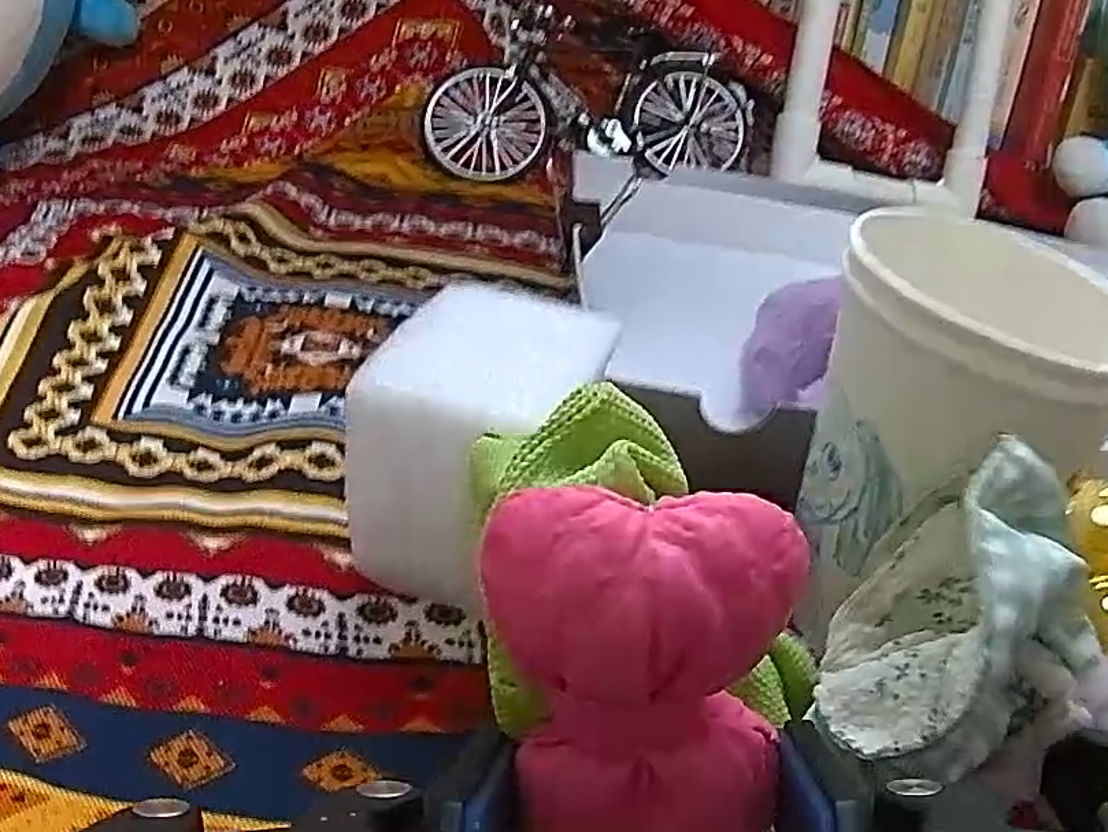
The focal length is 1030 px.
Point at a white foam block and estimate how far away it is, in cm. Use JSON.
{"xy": [482, 359], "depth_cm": 21.9}
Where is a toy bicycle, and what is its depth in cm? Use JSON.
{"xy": [490, 118], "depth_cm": 50.1}
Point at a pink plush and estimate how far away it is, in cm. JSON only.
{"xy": [627, 606], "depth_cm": 12.6}
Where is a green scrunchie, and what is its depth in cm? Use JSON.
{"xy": [596, 440], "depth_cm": 16.2}
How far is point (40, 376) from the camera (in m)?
0.27
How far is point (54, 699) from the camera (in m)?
0.18
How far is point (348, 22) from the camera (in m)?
0.47
